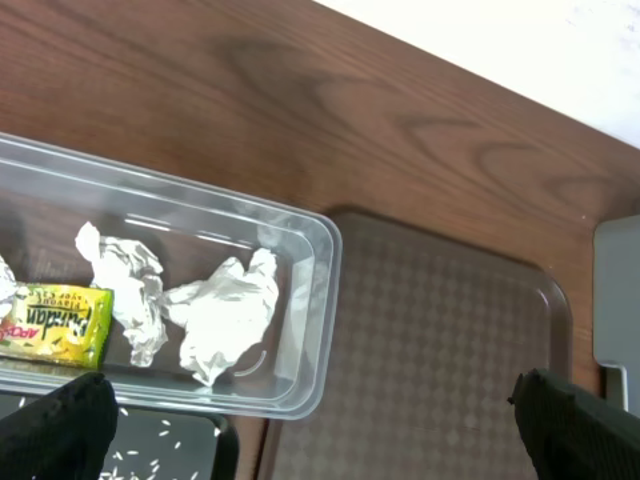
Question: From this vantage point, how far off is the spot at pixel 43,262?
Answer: 31.8 cm.

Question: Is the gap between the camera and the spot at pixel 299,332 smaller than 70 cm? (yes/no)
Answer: Yes.

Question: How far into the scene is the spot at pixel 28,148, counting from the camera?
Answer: 24.1 cm.

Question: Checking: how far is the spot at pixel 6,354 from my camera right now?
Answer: 28.9 cm.

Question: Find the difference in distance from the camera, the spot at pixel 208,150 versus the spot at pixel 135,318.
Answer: 9.1 cm.

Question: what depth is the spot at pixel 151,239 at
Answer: 34.8 cm.

